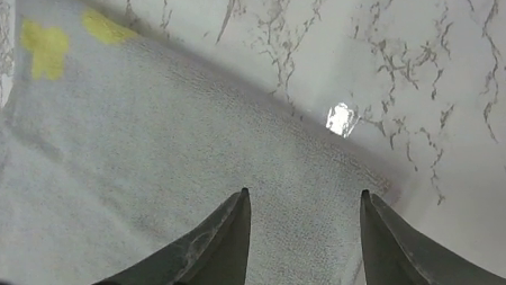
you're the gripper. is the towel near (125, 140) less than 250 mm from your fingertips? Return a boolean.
True
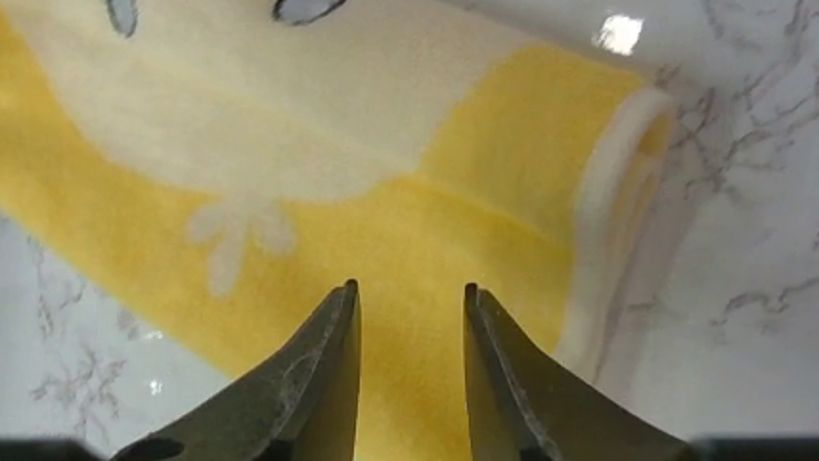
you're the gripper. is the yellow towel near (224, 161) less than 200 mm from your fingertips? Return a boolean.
True
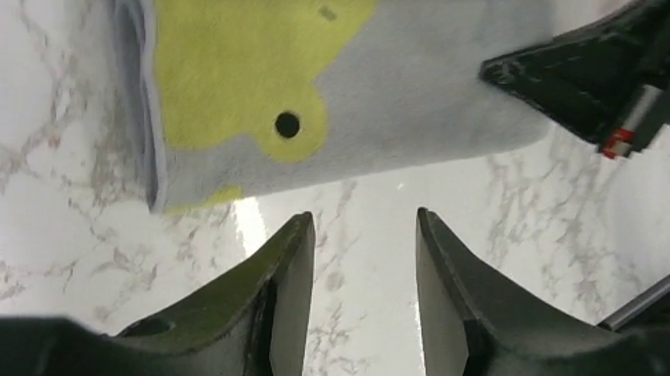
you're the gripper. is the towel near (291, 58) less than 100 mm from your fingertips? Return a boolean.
False
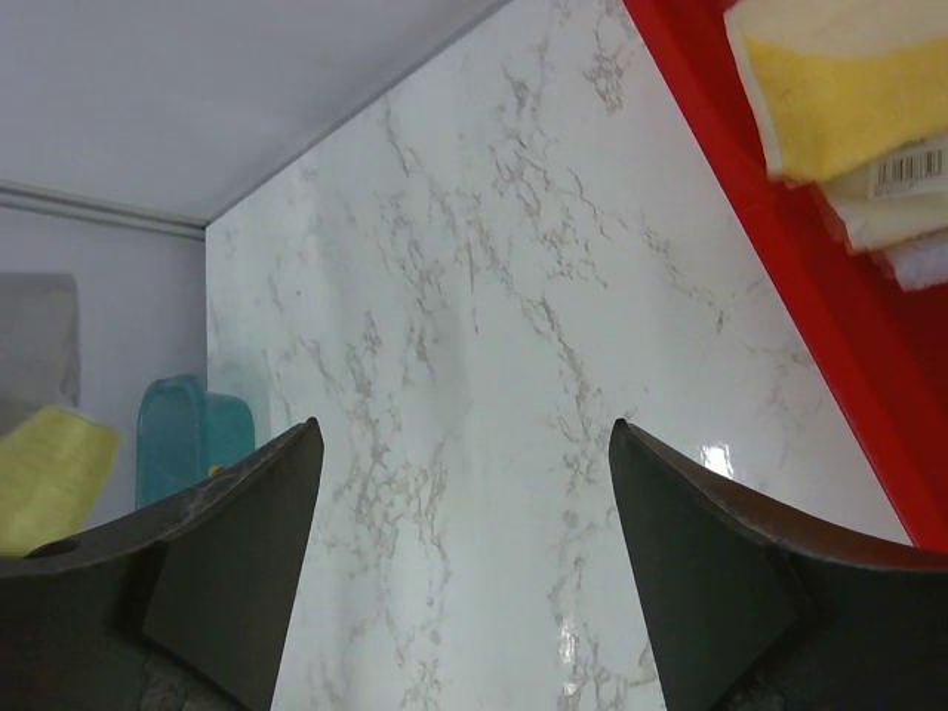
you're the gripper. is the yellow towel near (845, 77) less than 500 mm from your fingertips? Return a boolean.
True
